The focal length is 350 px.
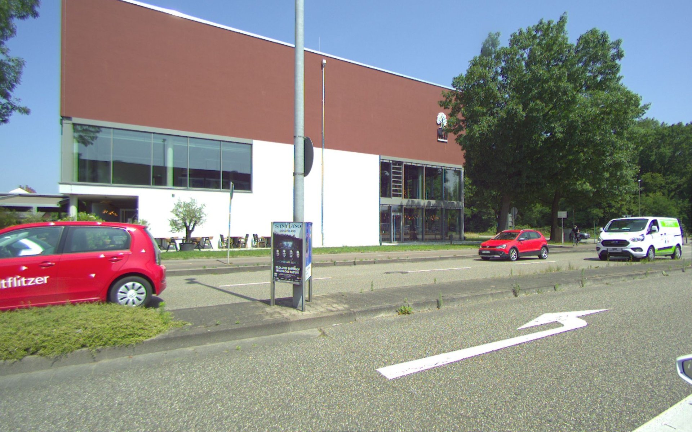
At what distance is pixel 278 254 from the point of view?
5.35 metres

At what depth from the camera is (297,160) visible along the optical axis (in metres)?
5.37

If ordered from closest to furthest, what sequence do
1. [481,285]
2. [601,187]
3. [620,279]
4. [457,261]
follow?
[481,285] < [620,279] < [457,261] < [601,187]

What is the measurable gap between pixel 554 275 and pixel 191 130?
2170 cm

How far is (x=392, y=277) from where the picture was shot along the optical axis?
961cm

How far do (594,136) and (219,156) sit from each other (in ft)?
84.2

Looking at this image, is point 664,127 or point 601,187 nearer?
point 601,187

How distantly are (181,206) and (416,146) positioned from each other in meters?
20.1

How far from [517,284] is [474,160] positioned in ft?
72.1

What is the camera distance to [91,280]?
17.9 feet

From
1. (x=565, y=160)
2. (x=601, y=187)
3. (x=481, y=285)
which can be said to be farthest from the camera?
(x=601, y=187)

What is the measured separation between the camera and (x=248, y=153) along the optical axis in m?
24.6

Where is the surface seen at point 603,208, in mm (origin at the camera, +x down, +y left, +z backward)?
(-1962, -53965, -75228)

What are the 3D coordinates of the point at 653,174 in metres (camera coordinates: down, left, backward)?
(-8.91, -63.24, -73.61)

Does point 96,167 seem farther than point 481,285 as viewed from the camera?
Yes

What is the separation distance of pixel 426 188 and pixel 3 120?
32.1 metres

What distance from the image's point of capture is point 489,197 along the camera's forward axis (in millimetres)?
40102

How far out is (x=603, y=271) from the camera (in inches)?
361

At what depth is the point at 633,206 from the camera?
69.0 m

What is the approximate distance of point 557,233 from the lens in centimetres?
3805

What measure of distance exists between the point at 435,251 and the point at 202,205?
48.9 feet

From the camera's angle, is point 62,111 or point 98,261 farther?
point 62,111

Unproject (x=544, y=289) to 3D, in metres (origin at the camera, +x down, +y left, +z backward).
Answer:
(1.42, -4.04, -7.33)
